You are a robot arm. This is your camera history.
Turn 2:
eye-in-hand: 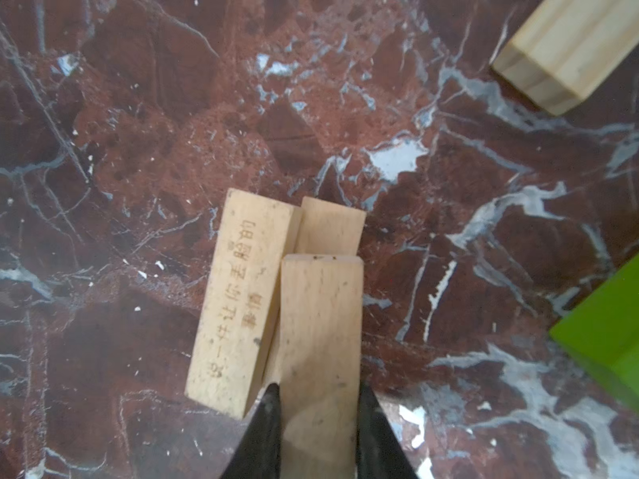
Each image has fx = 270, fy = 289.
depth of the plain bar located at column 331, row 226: 4 inches.
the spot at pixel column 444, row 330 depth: 4 inches.
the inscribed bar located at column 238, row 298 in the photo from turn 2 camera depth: 4 inches.
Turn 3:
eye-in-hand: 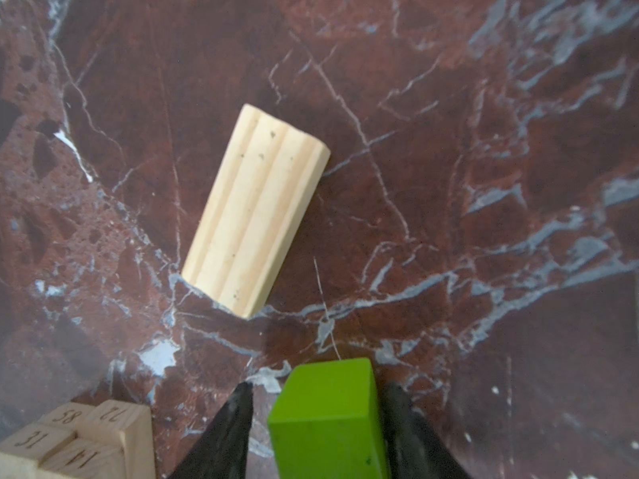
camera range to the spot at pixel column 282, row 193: 3 inches.
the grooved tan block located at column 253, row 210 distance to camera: 3 inches.
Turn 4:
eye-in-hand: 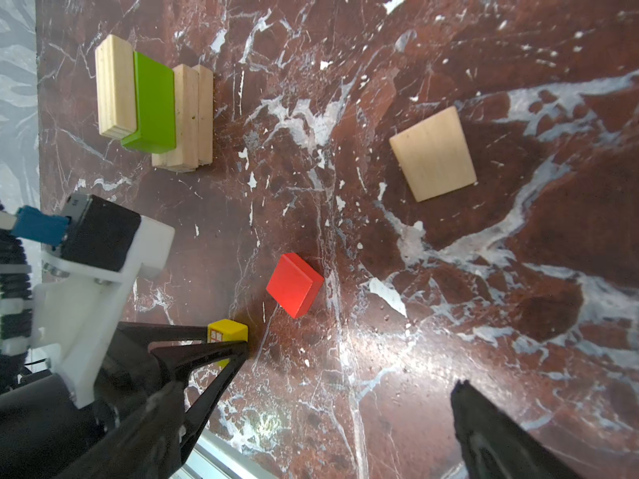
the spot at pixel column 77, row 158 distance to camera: 17 inches.
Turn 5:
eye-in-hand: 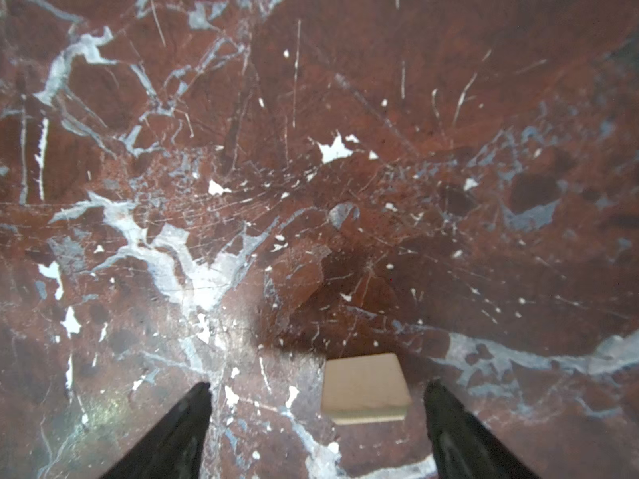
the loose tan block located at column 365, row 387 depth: 4 inches.
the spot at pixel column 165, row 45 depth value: 4 inches.
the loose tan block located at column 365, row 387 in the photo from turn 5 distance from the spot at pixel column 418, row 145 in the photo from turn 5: 3 inches.
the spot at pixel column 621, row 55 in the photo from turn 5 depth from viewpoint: 4 inches.
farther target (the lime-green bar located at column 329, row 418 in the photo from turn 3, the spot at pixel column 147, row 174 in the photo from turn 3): The spot at pixel column 147, row 174 in the photo from turn 3.
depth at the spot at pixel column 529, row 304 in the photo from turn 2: 4 inches.
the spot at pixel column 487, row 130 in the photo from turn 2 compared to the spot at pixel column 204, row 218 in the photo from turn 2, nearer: The spot at pixel column 487, row 130 in the photo from turn 2.
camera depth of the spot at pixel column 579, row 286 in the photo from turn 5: 4 inches.
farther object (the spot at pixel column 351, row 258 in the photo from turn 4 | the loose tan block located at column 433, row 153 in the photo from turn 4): The spot at pixel column 351, row 258 in the photo from turn 4.
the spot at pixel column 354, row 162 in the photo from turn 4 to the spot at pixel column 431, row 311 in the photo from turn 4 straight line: 4 inches.
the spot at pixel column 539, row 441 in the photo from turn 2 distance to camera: 4 inches.
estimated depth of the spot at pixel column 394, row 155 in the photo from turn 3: 4 inches.
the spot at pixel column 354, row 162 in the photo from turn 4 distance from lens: 7 inches.
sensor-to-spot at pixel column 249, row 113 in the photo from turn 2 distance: 5 inches.
